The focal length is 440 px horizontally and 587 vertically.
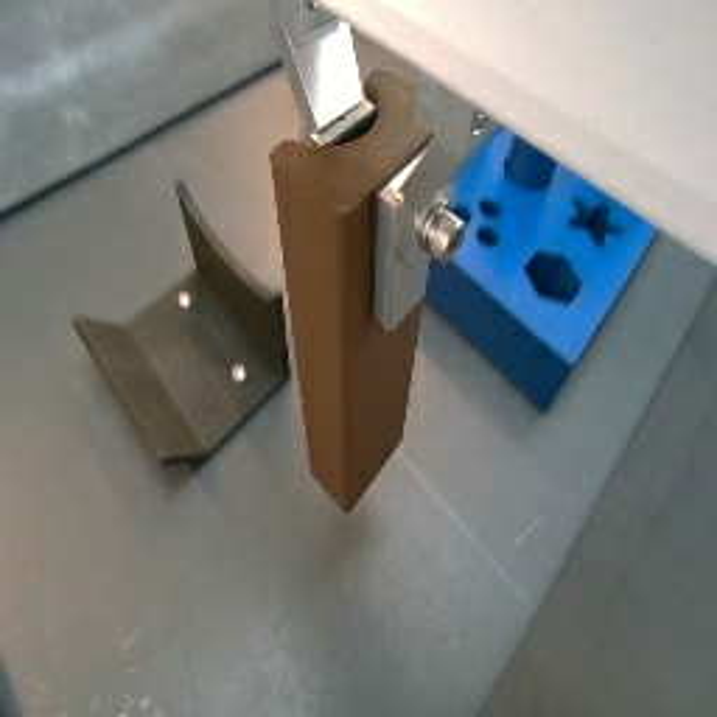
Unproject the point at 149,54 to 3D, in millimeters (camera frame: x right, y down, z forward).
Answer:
(-218, -248, 470)

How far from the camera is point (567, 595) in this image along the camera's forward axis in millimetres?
262

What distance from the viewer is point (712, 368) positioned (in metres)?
0.323

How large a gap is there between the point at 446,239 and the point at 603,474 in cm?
27.0

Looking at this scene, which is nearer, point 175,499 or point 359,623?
point 359,623

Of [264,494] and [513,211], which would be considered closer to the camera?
[264,494]

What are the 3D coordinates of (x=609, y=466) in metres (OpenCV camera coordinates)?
(0.191, 0.060, 0.320)

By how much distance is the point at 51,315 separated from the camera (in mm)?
365

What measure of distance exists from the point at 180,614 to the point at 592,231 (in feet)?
1.301

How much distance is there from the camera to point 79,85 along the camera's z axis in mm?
439

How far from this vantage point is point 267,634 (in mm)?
264

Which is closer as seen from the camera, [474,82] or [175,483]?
[474,82]

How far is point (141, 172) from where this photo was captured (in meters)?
0.449

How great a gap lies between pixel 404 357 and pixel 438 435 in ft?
0.490

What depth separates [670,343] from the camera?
372 mm

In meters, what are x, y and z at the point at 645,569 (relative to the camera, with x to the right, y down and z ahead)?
(0.168, 0.090, 0.246)

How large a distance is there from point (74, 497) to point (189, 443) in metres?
0.083

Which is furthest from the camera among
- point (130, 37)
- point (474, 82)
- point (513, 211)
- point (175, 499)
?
point (130, 37)

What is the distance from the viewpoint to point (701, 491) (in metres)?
0.260

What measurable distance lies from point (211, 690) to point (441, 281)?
0.878 feet

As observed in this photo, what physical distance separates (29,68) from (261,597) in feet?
1.436

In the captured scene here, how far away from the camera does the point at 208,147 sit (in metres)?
0.472

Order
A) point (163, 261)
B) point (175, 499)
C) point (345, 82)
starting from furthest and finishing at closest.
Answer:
point (163, 261) > point (175, 499) > point (345, 82)
